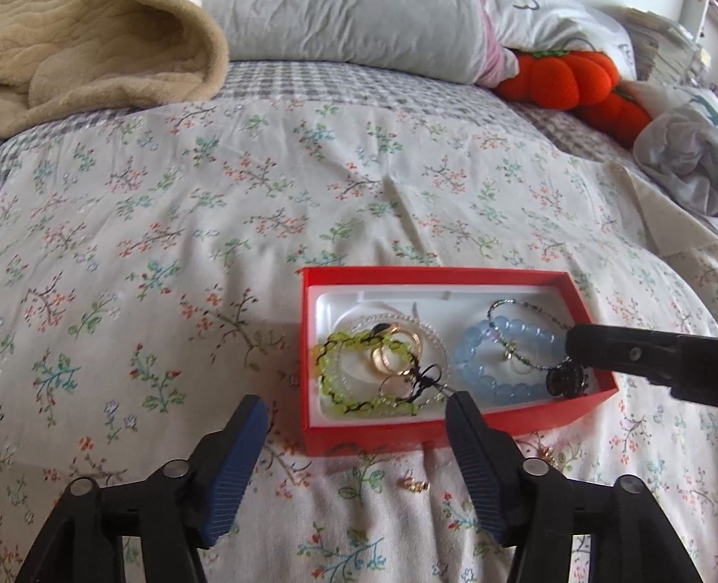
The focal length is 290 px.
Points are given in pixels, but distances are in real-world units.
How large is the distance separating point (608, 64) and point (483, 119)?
52.6 cm

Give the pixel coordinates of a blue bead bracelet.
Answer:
(499, 358)

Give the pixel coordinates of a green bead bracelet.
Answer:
[340,363]

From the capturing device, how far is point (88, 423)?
154 mm

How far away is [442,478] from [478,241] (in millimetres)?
211

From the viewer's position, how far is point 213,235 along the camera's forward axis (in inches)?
10.89

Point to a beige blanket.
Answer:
(90, 58)

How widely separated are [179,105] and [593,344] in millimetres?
458

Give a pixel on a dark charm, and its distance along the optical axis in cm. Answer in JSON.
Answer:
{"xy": [565, 380], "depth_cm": 16.0}

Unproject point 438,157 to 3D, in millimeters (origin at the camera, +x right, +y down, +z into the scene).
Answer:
(97, -166, 397)

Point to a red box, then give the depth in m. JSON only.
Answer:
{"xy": [421, 436], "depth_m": 0.157}

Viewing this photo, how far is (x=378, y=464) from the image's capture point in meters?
0.180

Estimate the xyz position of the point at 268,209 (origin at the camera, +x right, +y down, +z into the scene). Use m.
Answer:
(-0.088, -0.080, 0.321)

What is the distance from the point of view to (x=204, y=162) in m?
0.353

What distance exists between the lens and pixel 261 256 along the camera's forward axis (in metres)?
0.262

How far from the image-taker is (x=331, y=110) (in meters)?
0.384

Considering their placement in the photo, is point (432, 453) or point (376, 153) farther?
point (376, 153)

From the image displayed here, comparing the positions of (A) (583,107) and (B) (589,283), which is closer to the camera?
(B) (589,283)

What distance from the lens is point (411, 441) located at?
0.538ft

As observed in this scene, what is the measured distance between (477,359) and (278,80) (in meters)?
0.489

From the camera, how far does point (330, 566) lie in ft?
0.450
